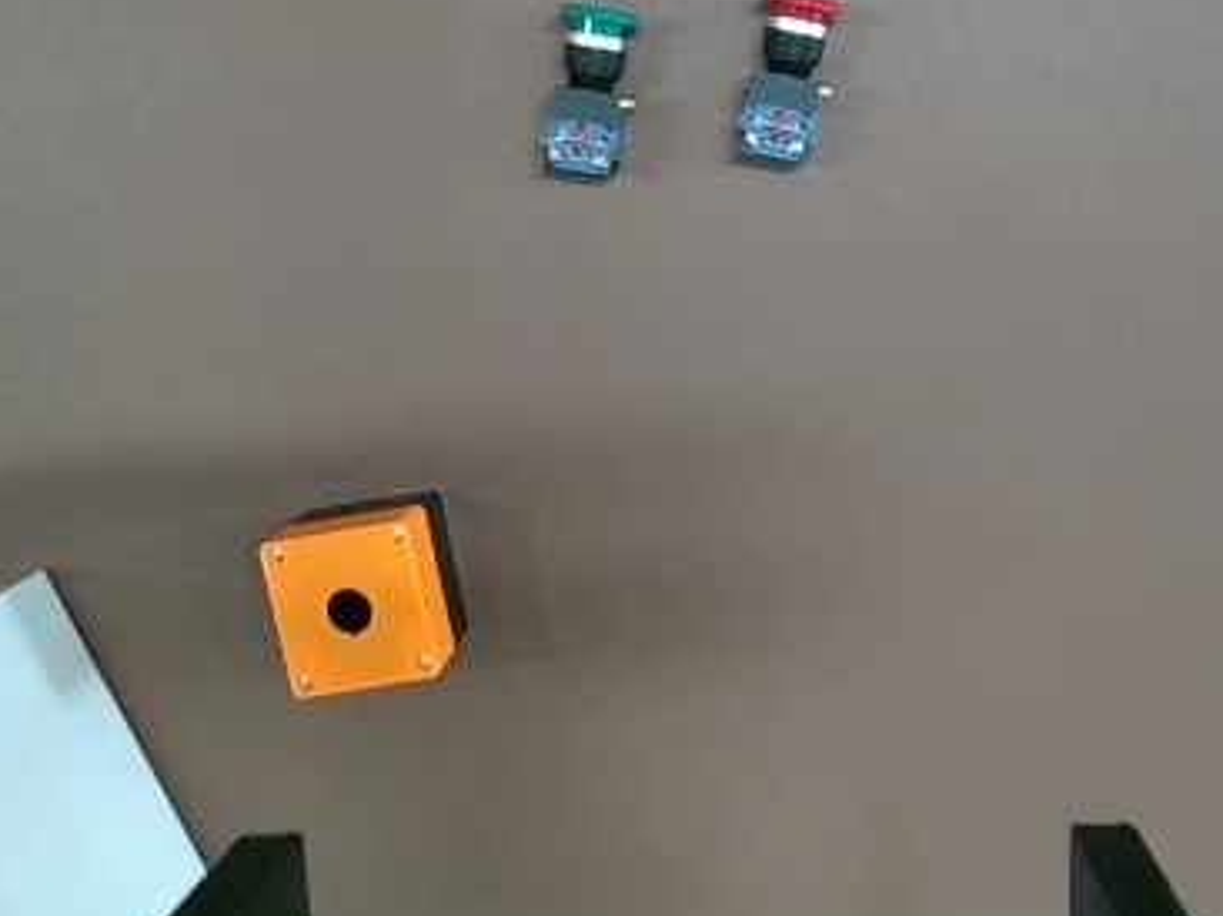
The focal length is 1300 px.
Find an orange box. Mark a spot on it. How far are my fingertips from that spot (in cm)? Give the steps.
Where the fingertips would meet: at (691, 850), depth ≈ 16.4 cm
Orange box: at (362, 573), depth ≈ 60.4 cm
Forward = object depth − fingertip depth = 60.4 − 16.4 = 44.0 cm
Right of the fingertips ≈ -18.3 cm
Down from the fingertips ≈ 3.1 cm
Total distance = √(forward² + right² + down²) = √(44.0² + (-18.3)² + 3.1²) = 47.8 cm
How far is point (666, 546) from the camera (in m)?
0.67
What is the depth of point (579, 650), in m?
0.68
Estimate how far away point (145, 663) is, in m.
0.68
